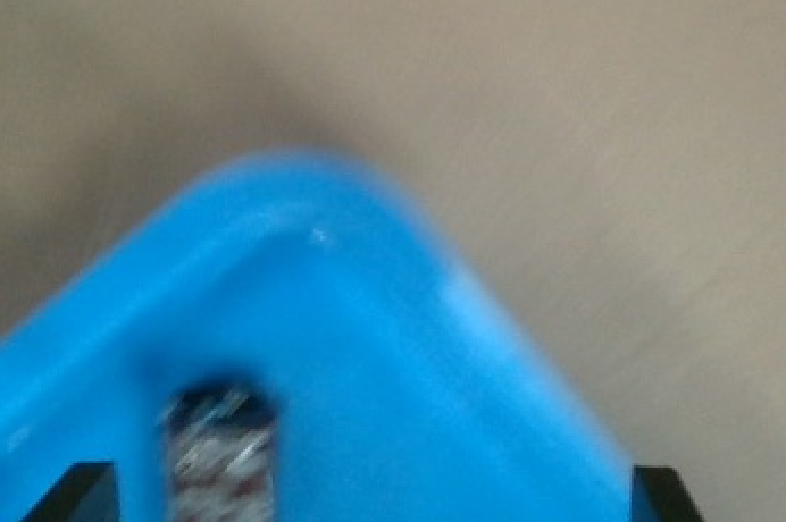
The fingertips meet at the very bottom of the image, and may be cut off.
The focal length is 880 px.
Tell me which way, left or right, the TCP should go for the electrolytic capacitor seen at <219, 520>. Pretty sure it's left.
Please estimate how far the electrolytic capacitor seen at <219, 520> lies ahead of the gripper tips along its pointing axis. That'd be 2.1 inches.
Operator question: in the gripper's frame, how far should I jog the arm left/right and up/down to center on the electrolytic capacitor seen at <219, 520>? Go 1.7 inches to the left and 1.1 inches down.
